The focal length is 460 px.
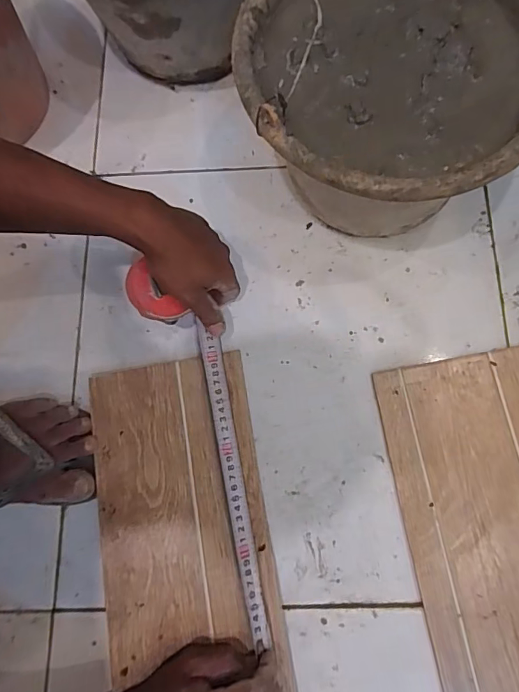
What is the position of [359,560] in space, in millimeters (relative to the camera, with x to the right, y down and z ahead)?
(105, 217, 481)

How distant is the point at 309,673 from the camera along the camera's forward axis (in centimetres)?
46.7

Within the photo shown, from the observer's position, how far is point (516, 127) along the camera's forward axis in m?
0.35

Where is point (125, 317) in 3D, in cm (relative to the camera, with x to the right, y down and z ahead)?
(-15.7, -3.7, 55.3)

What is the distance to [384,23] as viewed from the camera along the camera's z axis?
0.40m

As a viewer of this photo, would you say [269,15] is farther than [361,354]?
No

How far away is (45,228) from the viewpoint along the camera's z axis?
0.41m

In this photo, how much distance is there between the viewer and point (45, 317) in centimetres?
56.4

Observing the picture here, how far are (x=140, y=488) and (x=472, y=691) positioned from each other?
0.37 m

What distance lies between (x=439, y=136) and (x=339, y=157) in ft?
0.29

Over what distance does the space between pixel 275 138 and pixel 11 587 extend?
524 millimetres

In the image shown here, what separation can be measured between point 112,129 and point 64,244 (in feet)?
0.55

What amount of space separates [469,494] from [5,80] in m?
0.69

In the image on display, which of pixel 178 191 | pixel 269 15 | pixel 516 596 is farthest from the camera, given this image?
pixel 178 191

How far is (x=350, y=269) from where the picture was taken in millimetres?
533

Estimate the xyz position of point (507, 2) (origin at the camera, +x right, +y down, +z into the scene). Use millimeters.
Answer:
(229, -318, 380)

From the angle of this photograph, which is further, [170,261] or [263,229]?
[263,229]

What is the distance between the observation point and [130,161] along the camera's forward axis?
58.6 cm

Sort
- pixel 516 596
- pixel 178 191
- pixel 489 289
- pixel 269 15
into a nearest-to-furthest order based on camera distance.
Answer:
pixel 269 15 → pixel 516 596 → pixel 489 289 → pixel 178 191

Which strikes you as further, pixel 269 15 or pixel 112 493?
pixel 112 493

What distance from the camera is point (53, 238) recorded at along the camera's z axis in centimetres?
58.2

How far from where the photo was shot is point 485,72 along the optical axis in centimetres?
37.9
